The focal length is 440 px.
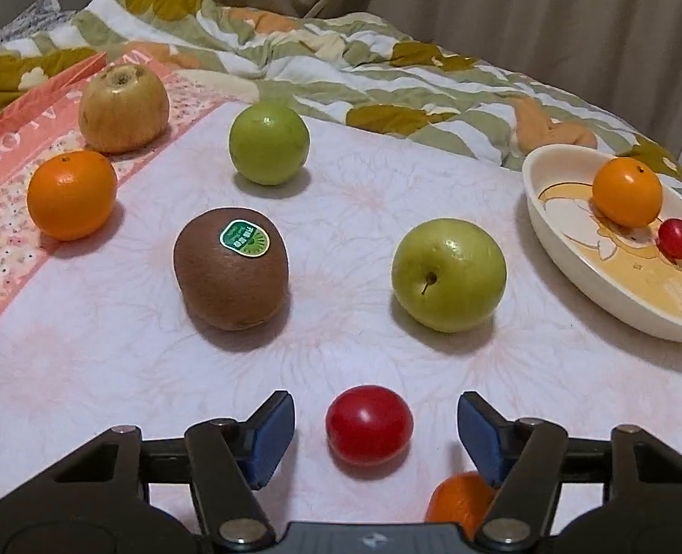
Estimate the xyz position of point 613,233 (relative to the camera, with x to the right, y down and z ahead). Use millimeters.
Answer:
(206, -35, 296)

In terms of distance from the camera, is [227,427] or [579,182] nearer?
[227,427]

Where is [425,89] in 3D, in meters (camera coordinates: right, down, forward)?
(0.173, -0.396, 0.879)

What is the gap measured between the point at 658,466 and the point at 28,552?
11.0 cm

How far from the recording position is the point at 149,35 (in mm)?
895

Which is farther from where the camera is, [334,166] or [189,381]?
[334,166]

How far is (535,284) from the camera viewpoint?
0.824ft

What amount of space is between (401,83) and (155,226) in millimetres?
799

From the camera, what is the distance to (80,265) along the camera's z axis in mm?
224

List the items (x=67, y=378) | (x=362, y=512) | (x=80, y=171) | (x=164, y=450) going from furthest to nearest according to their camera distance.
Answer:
(x=80, y=171)
(x=67, y=378)
(x=362, y=512)
(x=164, y=450)

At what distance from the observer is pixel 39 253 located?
0.739ft

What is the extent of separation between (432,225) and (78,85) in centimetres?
39.5

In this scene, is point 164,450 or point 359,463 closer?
point 164,450

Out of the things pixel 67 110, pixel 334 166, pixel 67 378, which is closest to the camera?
pixel 67 378

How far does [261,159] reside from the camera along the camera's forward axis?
0.27 m

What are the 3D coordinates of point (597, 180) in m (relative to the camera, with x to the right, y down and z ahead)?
(0.196, -0.077, 0.302)

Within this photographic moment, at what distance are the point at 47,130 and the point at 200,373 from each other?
305 millimetres

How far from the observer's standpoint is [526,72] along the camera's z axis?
125.4 cm

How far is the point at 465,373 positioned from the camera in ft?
0.66

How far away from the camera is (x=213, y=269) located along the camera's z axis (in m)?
0.18

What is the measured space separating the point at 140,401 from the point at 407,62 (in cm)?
108.8

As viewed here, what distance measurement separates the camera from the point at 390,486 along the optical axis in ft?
0.53

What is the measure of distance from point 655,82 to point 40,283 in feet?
5.27
